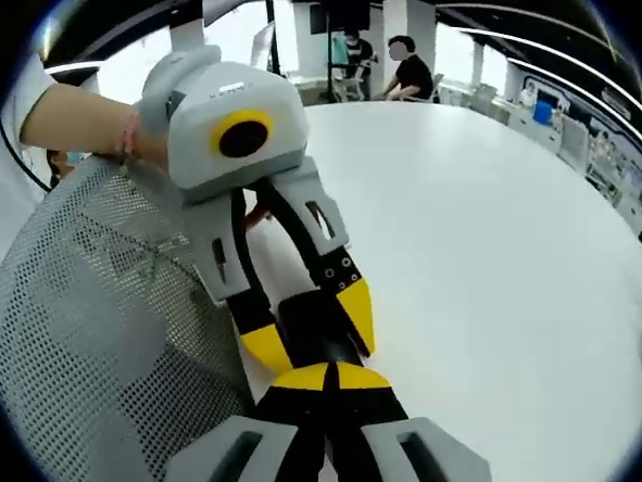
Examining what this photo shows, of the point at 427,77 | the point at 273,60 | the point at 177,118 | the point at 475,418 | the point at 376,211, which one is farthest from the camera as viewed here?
the point at 427,77

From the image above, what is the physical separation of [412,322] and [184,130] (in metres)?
0.179

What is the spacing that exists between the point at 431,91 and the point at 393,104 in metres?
1.496

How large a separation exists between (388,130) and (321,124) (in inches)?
6.58

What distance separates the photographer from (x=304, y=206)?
13.1cm

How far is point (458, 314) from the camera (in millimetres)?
152

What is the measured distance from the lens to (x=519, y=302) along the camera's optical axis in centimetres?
14.7

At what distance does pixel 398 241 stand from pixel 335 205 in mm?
104

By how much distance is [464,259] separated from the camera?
0.190 meters

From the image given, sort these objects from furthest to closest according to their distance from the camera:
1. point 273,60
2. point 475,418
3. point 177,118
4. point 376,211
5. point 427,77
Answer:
point 427,77, point 273,60, point 376,211, point 475,418, point 177,118

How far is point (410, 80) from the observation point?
5.702ft

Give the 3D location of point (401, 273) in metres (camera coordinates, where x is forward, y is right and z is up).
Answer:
(0.187, 0.069, -0.027)

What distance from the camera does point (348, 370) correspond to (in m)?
0.093

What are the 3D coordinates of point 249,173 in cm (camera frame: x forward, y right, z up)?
(11.0, -3.7, 3.5)

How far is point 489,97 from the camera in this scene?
1.607 metres

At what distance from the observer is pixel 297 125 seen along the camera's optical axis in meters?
0.094

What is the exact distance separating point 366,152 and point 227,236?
12.63 inches

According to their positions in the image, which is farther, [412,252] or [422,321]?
[412,252]

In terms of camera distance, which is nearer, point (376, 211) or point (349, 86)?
point (376, 211)

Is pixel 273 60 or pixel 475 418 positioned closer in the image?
pixel 475 418

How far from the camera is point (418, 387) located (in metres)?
0.118

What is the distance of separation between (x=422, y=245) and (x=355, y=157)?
207mm

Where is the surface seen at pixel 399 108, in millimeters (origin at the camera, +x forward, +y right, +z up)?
(679, 270, 475)
